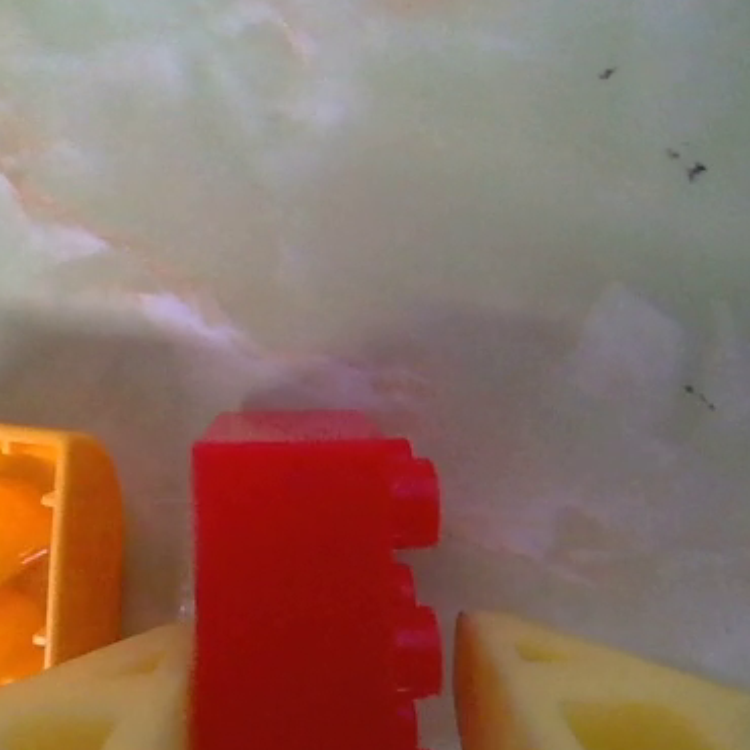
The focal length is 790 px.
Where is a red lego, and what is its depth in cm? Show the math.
Position in the image: (319, 647)
Endpoints: (197, 620), (434, 620)
Apparent span = 434 - 197 = 237 px
Physical span ~ 2.2 cm
Distance = focal length * physical span / apparent span = 790 * 2.2 / 237 = 7.3 cm
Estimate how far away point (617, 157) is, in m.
0.102
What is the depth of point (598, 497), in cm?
10.3
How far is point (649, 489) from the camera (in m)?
0.102
